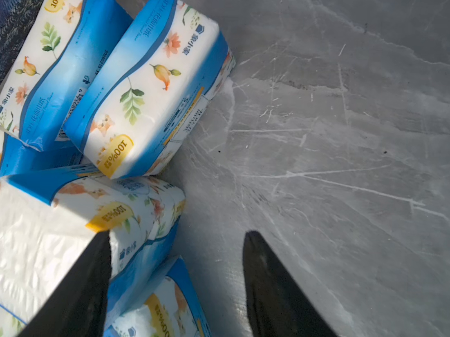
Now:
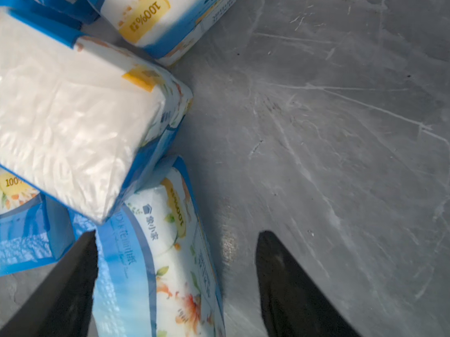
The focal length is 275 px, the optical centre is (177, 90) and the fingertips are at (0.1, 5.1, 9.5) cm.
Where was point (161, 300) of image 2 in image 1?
out of view
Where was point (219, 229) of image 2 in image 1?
[233, 332]
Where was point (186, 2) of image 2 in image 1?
[146, 137]
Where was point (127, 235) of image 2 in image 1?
out of view
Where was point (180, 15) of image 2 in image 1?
[144, 147]
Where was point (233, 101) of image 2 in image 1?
[221, 197]
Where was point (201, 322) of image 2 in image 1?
out of view
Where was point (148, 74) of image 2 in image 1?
[108, 217]
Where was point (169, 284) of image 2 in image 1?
out of view
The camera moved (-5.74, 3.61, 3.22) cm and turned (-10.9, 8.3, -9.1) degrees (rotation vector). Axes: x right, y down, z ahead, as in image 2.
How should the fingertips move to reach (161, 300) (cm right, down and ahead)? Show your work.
In image 1: out of view, so can't triangulate
Depth by eye ≈ 15.7 cm
Right of the camera ≈ -0.9 cm
Down from the camera ≈ 11.2 cm
From the fingertips = (right, down, depth) - fingertips = (-0.9, 11.2, 15.7) - (0.1, 5.1, 9.5) = (-1.0, 6.1, 6.2) cm
Would closing now pinch that exact spot? no
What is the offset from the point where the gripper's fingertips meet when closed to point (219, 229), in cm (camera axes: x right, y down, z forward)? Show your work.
In image 1: (233, 332)
Lens distortion: small
With the camera's turn undone = (233, 332) rotated by (10.9, -8.3, 9.1) degrees = (158, 252)
Disparity in x = 158 - 219 = -61 px
Pixels from centre = 158 - 177 = -19 px
Depth = (focal length × move right - pixels from centre × move ahead) / disparity = (275 × (-5.74) - (-19) × 3.22) / (-61) = (-1578.5 - (-61.18)) / (-61) = -1517.32 / (-61) = 24.9 cm
Right of the camera ≈ 3.8 cm
Down from the camera ≈ 11.7 cm
From the fingertips = (right, down, depth) - fingertips = (3.8, 11.7, 24.9) - (0.1, 5.1, 9.5) = (3.7, 6.6, 15.4) cm
Would closing now pinch that exact spot? no
